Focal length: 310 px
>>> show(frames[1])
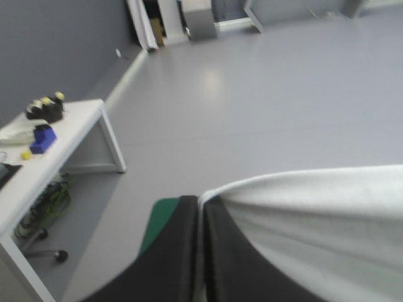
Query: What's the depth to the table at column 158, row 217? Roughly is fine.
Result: about 859 mm
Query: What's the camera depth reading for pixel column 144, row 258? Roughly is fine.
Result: about 76 mm
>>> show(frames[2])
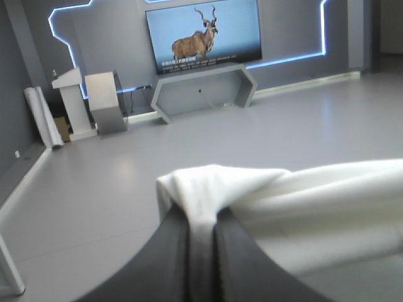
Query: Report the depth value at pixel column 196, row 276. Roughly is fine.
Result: about 94 mm
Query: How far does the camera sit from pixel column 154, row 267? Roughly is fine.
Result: about 72 mm
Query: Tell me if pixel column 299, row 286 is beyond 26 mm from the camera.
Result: yes
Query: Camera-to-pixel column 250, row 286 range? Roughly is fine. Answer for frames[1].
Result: about 64 mm
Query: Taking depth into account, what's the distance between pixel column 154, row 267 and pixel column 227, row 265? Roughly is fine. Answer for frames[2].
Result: about 17 mm
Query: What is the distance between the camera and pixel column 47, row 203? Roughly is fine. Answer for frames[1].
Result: about 2291 mm
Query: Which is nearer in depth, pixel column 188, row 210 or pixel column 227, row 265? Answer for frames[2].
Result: pixel column 227, row 265
